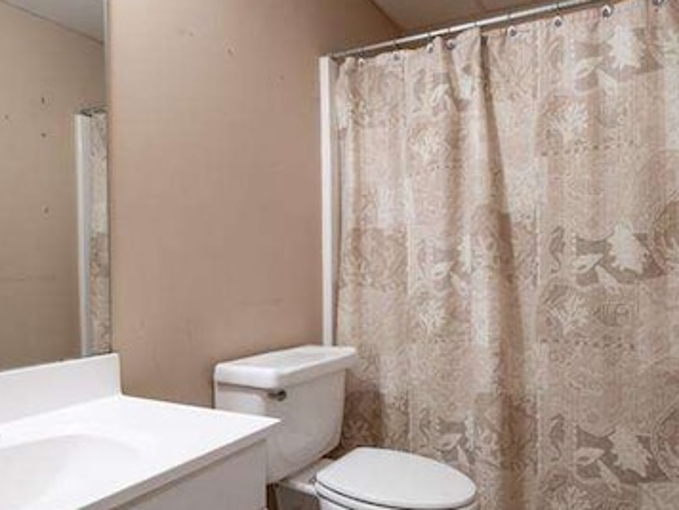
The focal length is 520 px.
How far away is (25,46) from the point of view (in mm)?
1087

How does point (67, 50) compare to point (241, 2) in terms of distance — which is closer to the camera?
point (67, 50)

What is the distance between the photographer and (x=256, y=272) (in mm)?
1640

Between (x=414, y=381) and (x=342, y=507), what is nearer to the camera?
(x=342, y=507)

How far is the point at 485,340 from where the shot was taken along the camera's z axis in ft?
5.22

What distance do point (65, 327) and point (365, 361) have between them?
1037mm

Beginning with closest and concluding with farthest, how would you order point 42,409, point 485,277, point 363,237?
point 42,409 → point 485,277 → point 363,237

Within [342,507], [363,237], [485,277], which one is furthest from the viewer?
[363,237]

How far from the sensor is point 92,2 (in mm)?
1188

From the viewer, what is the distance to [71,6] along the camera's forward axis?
1.16m

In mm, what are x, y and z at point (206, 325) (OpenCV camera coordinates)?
(-368, 199, 1445)

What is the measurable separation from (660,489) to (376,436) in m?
0.87

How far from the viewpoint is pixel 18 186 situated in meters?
1.06

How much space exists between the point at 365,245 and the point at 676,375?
1022mm

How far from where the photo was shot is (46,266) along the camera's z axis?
1.11m

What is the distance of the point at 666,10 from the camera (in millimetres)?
1433

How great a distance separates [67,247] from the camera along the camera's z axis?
1.14m

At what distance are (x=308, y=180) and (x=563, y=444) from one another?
1.21 metres

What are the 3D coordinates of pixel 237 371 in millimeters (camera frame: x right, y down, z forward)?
(-276, 318, 1399)

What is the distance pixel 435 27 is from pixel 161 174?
188cm

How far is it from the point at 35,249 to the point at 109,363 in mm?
293

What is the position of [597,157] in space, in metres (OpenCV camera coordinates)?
(0.74, -0.28, 1.50)

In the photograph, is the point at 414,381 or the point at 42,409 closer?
the point at 42,409
